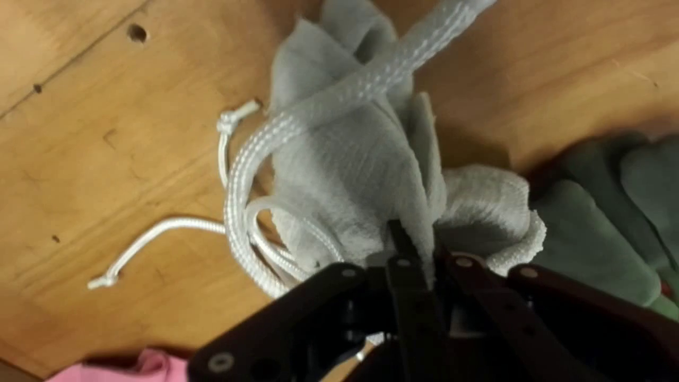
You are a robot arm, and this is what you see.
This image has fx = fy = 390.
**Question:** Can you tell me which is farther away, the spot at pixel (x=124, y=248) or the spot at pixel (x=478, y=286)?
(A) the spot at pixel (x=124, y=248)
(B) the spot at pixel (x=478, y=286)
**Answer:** A

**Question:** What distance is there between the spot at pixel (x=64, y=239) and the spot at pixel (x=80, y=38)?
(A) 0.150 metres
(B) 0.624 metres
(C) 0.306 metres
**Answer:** A

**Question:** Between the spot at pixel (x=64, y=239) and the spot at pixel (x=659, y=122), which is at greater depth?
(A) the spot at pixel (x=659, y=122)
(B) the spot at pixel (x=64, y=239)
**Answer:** B

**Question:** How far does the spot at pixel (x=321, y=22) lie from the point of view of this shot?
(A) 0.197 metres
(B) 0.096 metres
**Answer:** A

